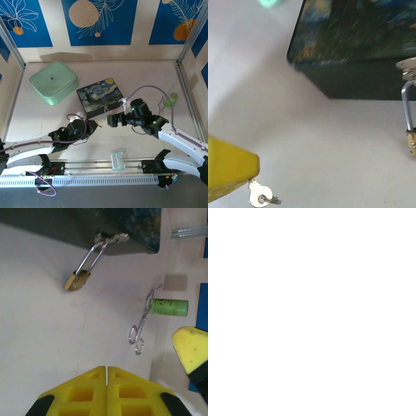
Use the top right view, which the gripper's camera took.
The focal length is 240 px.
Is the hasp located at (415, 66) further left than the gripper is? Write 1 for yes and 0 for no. 0
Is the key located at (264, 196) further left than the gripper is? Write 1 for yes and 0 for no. 1
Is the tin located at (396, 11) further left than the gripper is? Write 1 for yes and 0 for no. 0
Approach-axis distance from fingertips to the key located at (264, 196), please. 5.8cm or so.
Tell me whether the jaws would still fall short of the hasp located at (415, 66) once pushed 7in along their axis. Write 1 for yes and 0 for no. 0
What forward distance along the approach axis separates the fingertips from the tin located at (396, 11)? 14.1cm forward.
